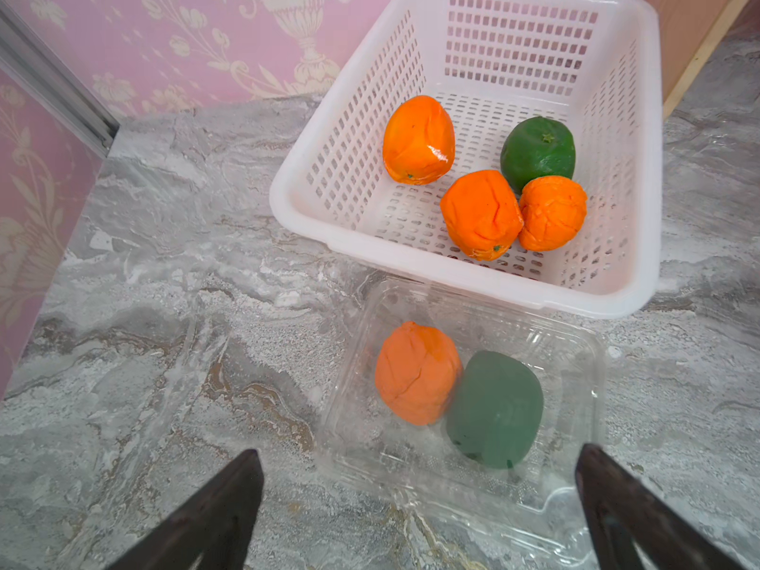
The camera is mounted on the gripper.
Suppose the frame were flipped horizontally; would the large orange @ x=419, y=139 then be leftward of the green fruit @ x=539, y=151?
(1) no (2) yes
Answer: (1)
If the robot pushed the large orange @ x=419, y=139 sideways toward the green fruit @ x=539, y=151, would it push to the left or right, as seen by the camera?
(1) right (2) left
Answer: (1)
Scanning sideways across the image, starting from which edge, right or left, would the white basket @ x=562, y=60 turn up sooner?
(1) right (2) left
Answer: (1)
